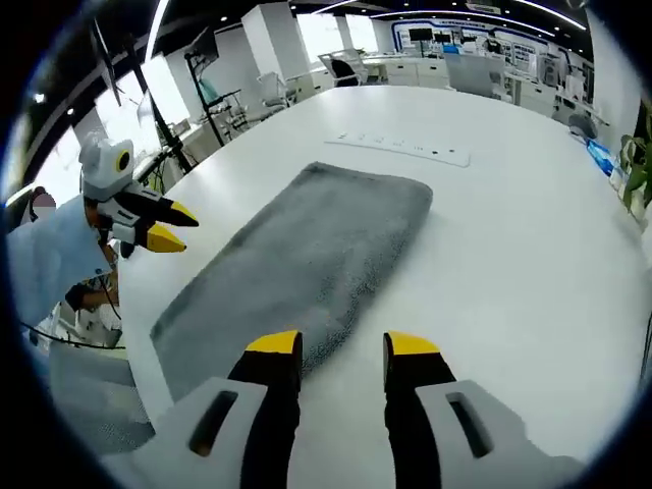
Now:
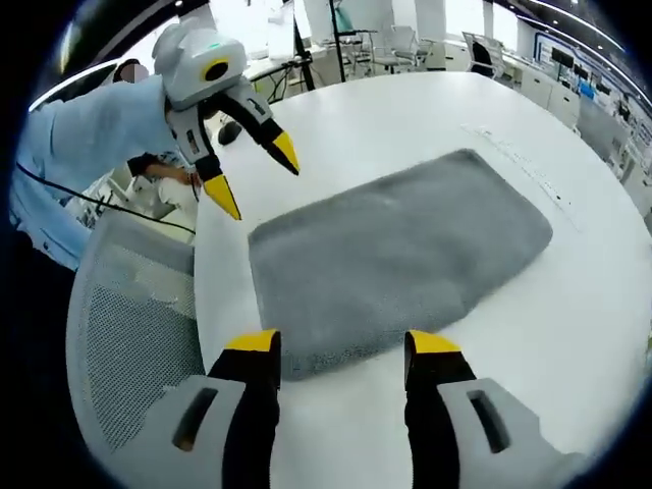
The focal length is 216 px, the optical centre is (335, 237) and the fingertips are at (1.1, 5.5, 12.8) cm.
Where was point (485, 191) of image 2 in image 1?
[344, 190]
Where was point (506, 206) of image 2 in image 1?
[371, 192]
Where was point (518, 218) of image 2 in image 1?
[387, 196]
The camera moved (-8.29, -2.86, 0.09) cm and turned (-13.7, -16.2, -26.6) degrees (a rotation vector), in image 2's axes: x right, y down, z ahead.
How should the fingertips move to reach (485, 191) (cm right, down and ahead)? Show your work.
Same point in image 1: (344, 190)
Lens distortion: too large to triangulate
Depth by eye ~ 23.1 cm
Right of the camera ~ 20.0 cm
Down from the camera ~ -6.1 cm
From the fingertips = (right, down, depth) - fingertips = (20.0, -6.1, 23.1) - (1.1, 5.5, 12.8) = (18.9, -11.6, 10.3) cm
Between the fingers? no
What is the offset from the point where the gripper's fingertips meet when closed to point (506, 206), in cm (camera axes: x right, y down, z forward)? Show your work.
Same point in image 1: (371, 192)
Lens distortion: too large to triangulate
Depth by eye ~ 20.8 cm
Right of the camera ~ 21.9 cm
Down from the camera ~ -3.9 cm
From the fingertips = (right, down, depth) - fingertips = (21.9, -3.9, 20.8) - (1.1, 5.5, 12.8) = (20.8, -9.4, 8.0) cm
Between the fingers? no
